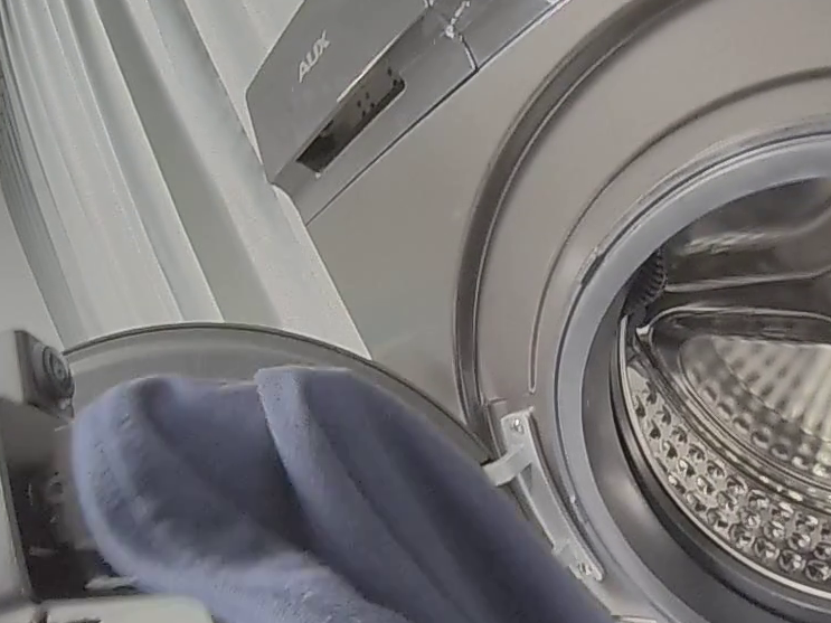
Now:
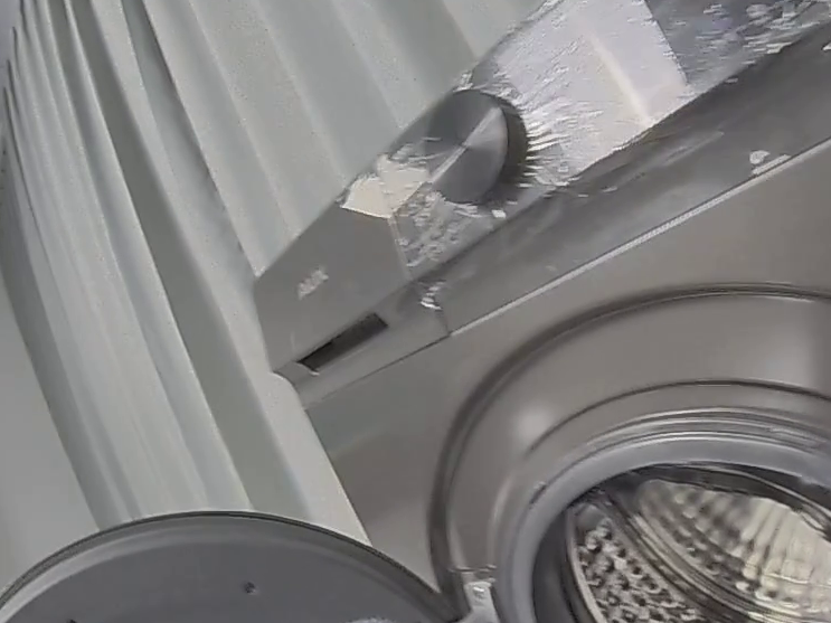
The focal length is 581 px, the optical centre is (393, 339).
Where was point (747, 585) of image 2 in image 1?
[804, 459]
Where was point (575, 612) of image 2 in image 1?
[628, 450]
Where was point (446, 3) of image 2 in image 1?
out of view
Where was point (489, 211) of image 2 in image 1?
out of view
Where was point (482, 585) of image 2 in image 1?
[520, 417]
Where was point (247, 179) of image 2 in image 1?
[249, 60]
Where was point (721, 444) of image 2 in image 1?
[829, 150]
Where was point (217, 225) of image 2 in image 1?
[218, 113]
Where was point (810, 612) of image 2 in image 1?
out of view
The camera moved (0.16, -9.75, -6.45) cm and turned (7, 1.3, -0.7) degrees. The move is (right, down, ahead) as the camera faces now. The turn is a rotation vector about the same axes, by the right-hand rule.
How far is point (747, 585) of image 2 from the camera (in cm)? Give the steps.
Match in image 1: (804, 459)
Lens distortion: too large to triangulate
Estimated depth: about 53.4 cm
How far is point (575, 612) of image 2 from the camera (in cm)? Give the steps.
Match in image 1: (628, 450)
Lens distortion: too large to triangulate
Estimated depth: about 43.0 cm
